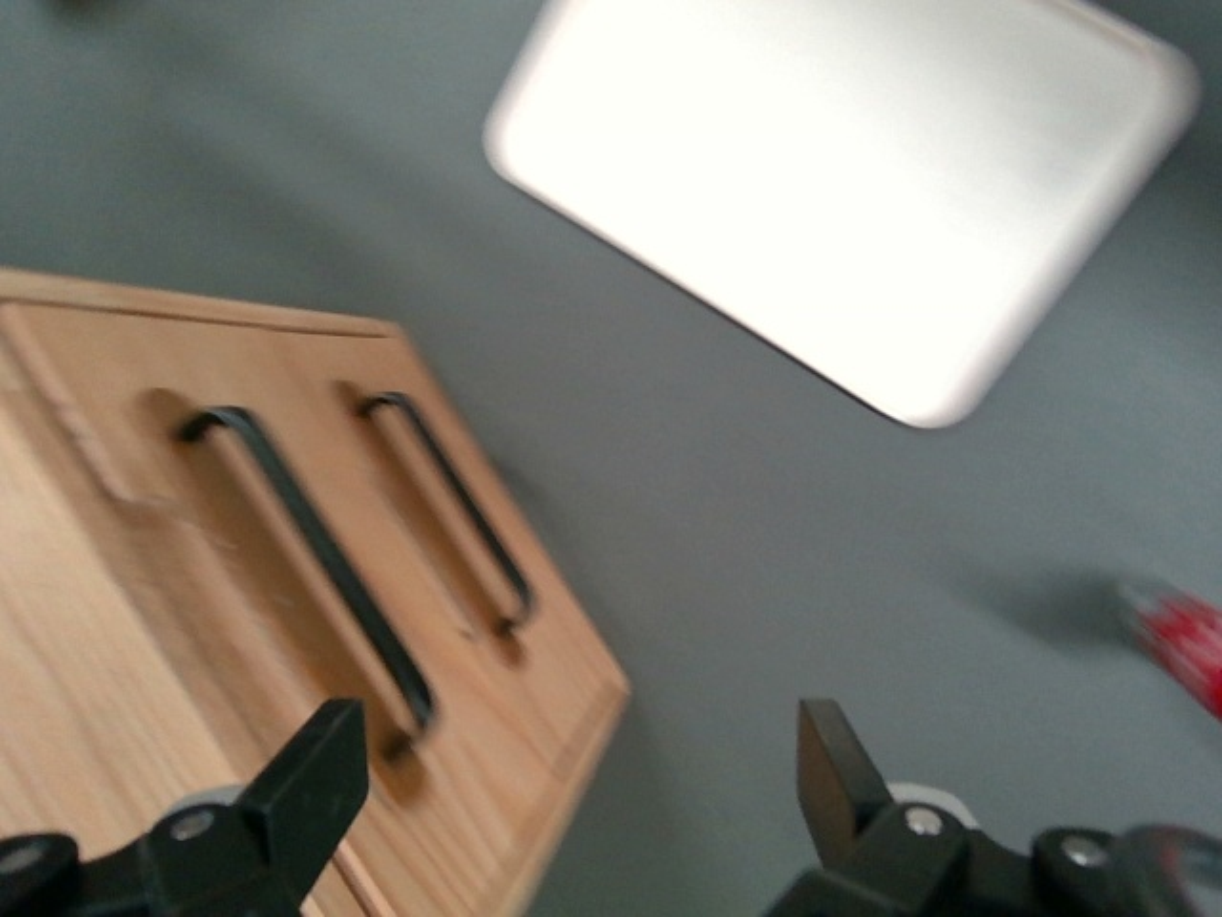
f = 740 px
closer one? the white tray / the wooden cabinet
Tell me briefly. The wooden cabinet, by the look of it.
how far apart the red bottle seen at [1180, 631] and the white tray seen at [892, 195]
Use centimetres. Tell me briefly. Somewhere around 33 cm.
